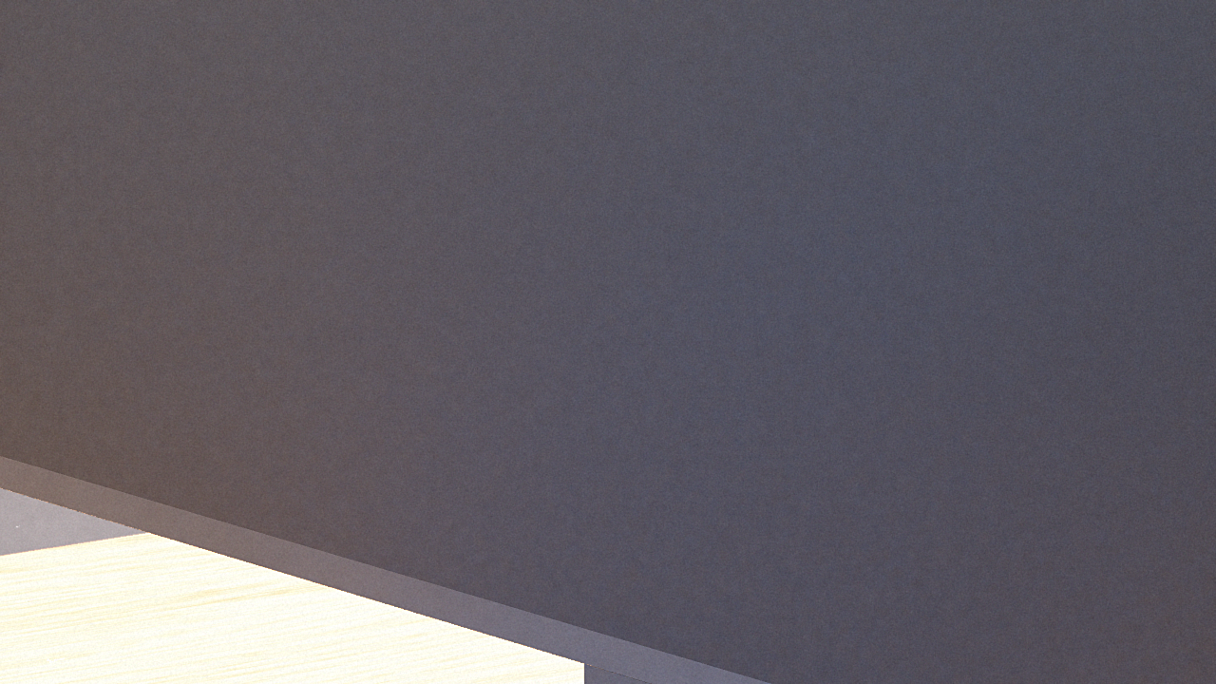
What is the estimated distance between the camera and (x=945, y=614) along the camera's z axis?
0.56 metres

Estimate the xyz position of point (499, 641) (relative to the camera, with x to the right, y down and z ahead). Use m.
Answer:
(-0.036, 0.099, 0.825)

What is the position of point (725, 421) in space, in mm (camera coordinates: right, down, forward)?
(26, 18, 558)

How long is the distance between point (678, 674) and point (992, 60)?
18.4cm

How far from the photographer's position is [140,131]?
23.33 inches

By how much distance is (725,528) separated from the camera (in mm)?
572

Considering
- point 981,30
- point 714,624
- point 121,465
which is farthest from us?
point 121,465

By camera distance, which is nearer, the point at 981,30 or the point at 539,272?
the point at 981,30

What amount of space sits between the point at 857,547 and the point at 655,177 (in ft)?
0.32

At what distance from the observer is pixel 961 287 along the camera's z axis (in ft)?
1.69

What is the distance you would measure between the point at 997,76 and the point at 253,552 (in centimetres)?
25.0

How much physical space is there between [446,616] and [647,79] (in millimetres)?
165

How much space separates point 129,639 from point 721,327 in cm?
34.5

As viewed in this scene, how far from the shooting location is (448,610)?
24.48 inches

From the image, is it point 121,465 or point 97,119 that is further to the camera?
point 121,465

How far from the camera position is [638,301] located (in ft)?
1.81

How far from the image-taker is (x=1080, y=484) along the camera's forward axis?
0.53m

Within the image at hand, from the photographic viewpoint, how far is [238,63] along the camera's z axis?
0.57 meters

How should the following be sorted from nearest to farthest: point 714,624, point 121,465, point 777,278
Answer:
point 777,278 → point 714,624 → point 121,465

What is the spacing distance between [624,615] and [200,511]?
12.0 cm

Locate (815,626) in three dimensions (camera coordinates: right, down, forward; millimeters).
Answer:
(48, 66, 574)

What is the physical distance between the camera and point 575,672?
2.662ft
